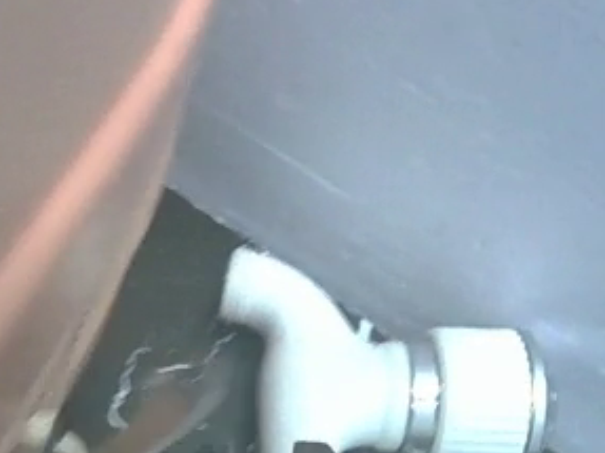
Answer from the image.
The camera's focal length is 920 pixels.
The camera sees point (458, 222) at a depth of 0.229 m.
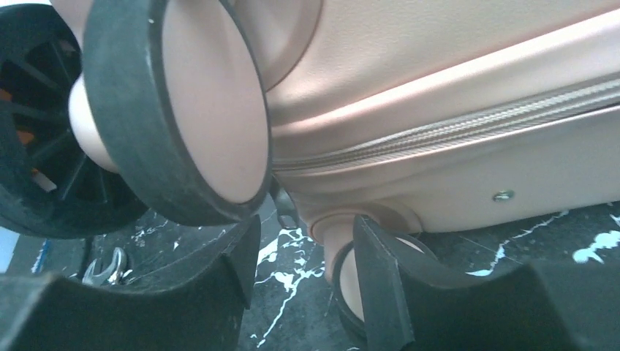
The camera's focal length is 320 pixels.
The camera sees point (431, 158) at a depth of 0.134 m.
